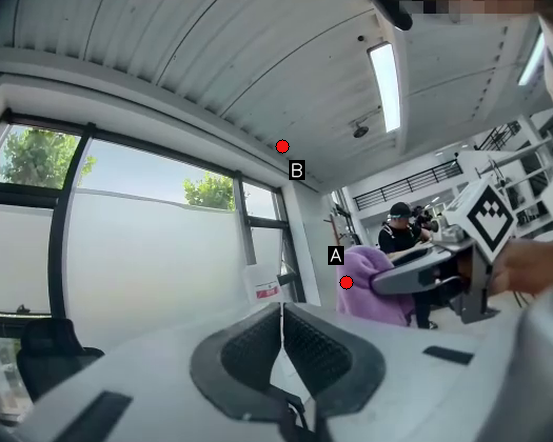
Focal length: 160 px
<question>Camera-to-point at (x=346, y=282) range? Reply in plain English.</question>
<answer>The camera is 0.18m from the point at (x=346, y=282).</answer>
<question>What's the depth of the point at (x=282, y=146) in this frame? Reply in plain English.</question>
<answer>It's 2.28m away.</answer>
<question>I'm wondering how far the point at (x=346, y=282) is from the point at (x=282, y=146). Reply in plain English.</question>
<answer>~2.42m</answer>
